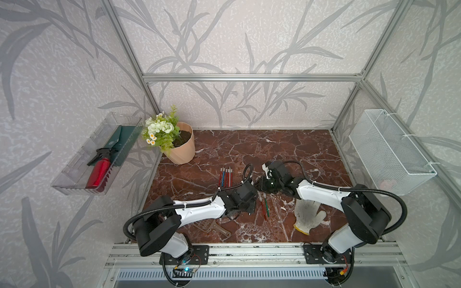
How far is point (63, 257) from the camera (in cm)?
56.4
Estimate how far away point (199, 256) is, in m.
0.742
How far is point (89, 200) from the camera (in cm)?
66.7
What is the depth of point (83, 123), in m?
0.635
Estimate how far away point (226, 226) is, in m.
0.831
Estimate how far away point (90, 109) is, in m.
0.665
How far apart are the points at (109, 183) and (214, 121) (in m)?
0.739
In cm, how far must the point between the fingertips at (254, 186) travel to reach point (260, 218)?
15.3
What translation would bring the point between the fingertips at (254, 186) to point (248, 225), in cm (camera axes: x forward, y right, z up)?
-4.9, -3.3, -17.5
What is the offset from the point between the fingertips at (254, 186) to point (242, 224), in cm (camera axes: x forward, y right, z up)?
-4.6, -6.0, -17.0
